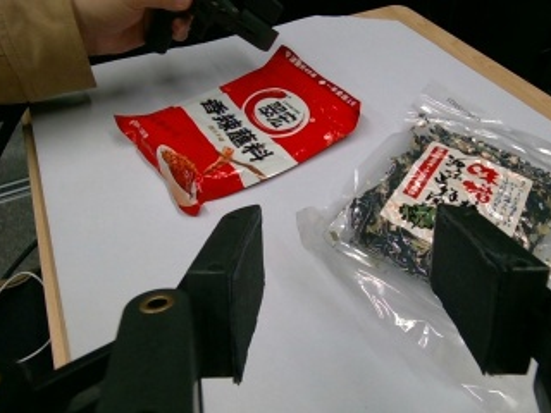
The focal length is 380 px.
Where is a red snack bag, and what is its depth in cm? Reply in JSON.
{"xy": [219, 141], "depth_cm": 36.7}
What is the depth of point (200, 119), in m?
0.38
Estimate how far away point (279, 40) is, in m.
0.52
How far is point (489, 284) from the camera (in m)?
0.07
